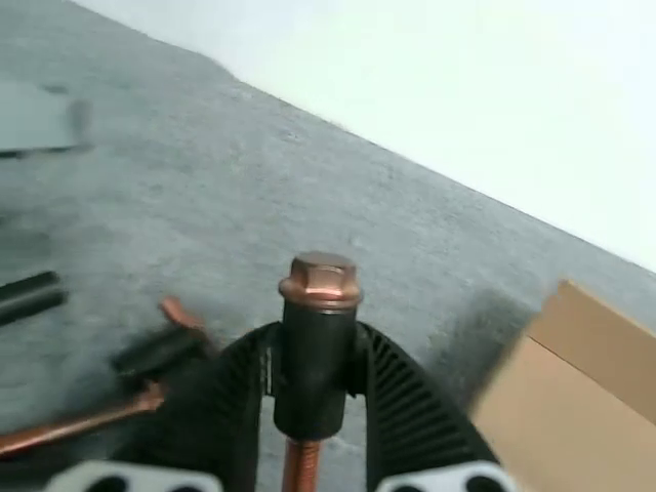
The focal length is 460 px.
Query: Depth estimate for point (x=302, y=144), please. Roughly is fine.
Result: Roughly 416 millimetres
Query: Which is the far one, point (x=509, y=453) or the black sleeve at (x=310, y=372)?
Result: Point (x=509, y=453)
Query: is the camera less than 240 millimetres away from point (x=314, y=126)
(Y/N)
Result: N
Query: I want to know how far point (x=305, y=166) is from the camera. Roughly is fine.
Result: Roughly 390 millimetres
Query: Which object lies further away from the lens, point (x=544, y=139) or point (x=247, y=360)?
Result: Point (x=544, y=139)
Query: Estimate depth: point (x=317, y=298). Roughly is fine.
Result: Roughly 113 millimetres
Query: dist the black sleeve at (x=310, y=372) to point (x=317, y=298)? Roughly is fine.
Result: Roughly 19 millimetres
